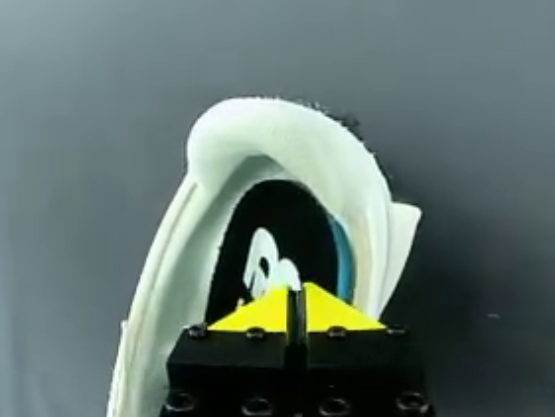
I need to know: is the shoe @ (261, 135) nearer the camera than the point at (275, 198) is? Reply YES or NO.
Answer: YES
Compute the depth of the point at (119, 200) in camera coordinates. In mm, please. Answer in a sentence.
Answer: The distance from the camera to the point at (119, 200) comes out to 241 millimeters.
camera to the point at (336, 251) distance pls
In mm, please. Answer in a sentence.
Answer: The point at (336, 251) has a depth from the camera of 121 millimeters.
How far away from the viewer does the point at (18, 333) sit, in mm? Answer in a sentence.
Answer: The distance from the camera to the point at (18, 333) comes out to 255 millimeters.
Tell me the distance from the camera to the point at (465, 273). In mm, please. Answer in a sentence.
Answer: Measured from the camera, the point at (465, 273) is 189 millimeters away.
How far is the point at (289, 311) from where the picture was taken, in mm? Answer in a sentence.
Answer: The point at (289, 311) lies at roughly 105 millimeters from the camera.
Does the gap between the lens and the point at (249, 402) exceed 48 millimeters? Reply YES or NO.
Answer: YES
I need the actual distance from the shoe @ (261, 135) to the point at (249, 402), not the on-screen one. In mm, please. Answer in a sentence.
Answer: The Euclidean distance from the shoe @ (261, 135) to the point at (249, 402) measures 68 millimeters.
